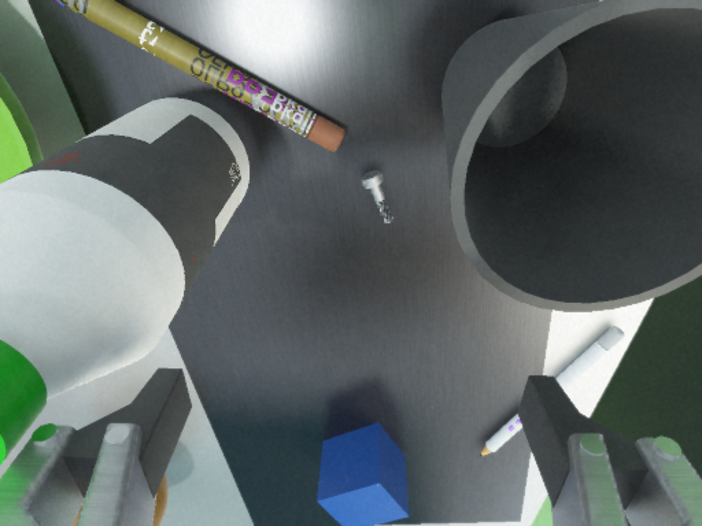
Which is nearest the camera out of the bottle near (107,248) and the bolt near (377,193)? The bottle.
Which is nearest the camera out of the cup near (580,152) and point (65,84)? The cup near (580,152).
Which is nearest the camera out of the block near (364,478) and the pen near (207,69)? The pen.
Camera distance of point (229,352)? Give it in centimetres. About 26.3cm.
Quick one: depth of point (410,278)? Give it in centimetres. About 23.0cm.
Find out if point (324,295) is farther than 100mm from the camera Yes.
